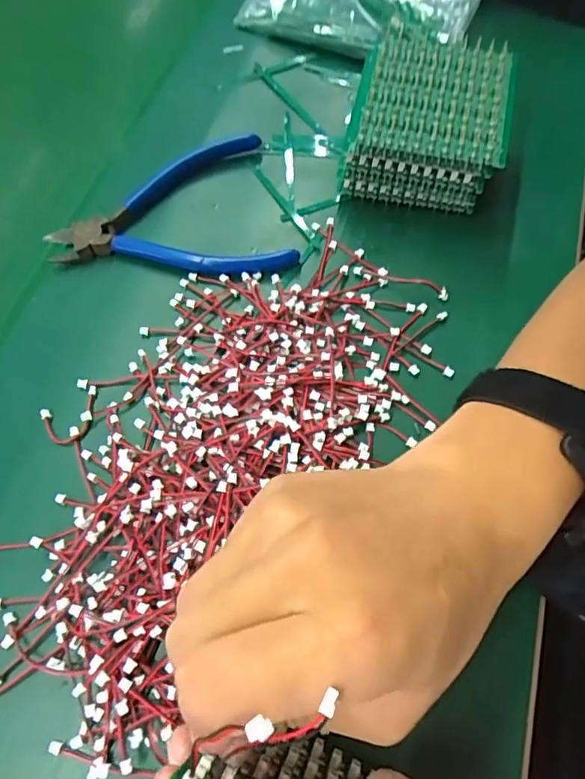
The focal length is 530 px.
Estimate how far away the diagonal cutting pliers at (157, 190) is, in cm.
32.7
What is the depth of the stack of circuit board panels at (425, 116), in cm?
32.4
